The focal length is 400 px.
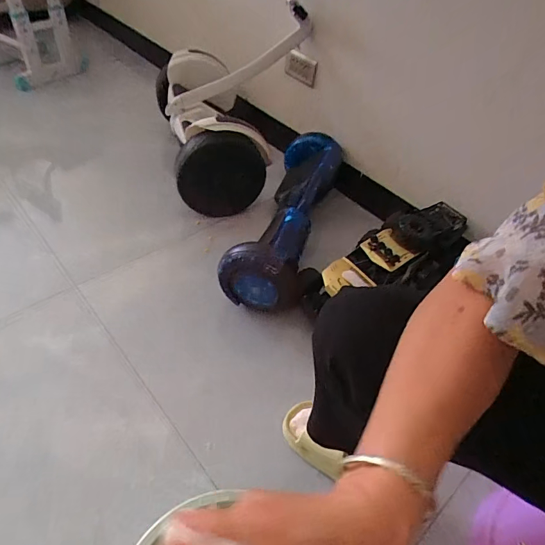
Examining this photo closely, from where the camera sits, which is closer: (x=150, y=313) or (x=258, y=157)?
(x=150, y=313)

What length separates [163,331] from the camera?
33.50 inches

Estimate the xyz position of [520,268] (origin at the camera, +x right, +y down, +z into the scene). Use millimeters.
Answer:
(160, -2, 258)

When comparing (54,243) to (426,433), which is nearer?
(426,433)

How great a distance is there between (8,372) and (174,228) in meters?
0.514

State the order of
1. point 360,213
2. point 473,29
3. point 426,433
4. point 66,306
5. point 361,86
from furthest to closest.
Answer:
point 360,213
point 361,86
point 66,306
point 473,29
point 426,433

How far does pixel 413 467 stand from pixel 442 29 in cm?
74.7

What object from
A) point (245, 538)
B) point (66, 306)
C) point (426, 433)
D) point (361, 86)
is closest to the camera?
point (245, 538)

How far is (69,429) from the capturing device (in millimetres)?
687

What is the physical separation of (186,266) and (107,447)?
18.17 inches

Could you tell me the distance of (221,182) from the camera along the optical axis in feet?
3.677

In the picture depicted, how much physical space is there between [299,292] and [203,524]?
724 millimetres

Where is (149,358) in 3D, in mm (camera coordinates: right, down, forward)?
(-247, 171, 801)

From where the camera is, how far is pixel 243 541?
0.189 m

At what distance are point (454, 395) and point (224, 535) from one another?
169mm

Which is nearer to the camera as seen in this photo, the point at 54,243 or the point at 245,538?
the point at 245,538

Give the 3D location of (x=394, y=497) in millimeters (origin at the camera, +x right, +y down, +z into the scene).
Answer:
(68, 125, 223)

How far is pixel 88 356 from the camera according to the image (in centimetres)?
77.9

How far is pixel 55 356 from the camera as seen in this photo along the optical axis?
76.8 cm

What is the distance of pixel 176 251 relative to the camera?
1.038 meters

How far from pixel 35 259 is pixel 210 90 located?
30.24 inches

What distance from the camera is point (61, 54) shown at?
180.5 cm

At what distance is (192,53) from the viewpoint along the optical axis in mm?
1288
